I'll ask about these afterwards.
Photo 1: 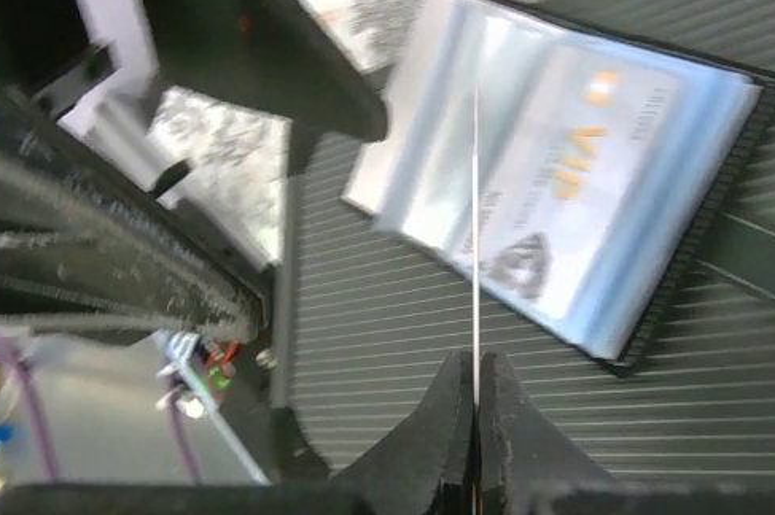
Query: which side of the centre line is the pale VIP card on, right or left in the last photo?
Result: Right.
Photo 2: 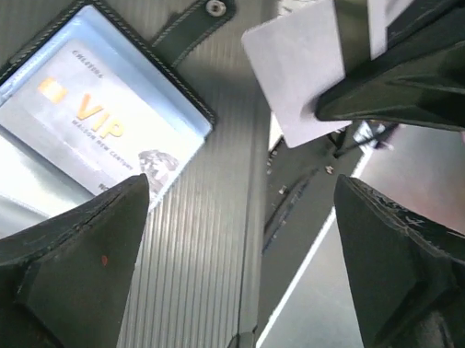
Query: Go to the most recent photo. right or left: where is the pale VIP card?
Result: Left.
